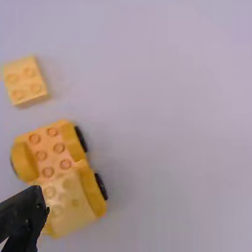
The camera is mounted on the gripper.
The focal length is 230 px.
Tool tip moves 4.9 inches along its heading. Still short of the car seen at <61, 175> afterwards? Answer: No.
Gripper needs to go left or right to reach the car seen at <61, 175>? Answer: Left.
